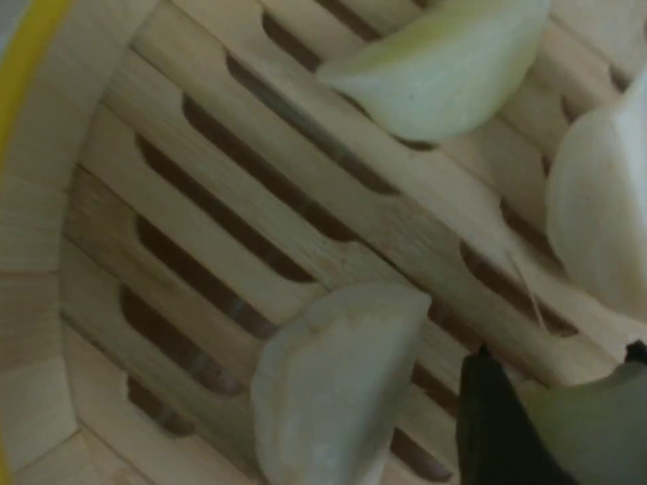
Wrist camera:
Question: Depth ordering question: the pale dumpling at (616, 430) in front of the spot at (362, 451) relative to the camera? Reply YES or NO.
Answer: YES.

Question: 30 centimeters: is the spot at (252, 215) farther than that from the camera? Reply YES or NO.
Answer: NO.

